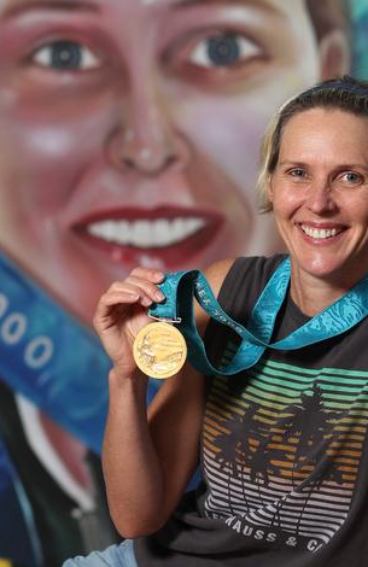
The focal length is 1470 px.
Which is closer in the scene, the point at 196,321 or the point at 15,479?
the point at 196,321

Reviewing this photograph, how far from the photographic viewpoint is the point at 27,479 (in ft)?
14.4

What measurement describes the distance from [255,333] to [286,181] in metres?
0.24

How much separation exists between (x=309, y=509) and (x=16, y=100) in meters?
2.60

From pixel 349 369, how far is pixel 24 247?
98.5 inches

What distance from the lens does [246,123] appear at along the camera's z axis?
4.26 metres

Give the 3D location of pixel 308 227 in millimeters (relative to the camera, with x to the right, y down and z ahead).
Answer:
(170, -77, 2030)

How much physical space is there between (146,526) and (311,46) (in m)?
2.34

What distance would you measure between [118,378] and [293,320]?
0.89 ft

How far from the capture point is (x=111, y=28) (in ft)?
14.1

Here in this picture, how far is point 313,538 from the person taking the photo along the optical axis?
204 centimetres

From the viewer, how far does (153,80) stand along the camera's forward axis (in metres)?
4.28

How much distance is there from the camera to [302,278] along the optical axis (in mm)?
2097

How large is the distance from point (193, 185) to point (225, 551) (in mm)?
2275

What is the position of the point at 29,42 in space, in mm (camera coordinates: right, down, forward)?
(-458, -714, 4371)

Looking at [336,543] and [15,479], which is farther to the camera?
[15,479]

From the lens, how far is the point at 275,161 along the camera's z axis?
2.11 m

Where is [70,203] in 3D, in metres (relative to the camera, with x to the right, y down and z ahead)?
(-0.34, -0.24, 4.37)

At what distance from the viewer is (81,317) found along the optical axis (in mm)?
4392

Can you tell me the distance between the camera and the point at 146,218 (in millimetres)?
4338

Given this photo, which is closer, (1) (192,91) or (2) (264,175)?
(2) (264,175)
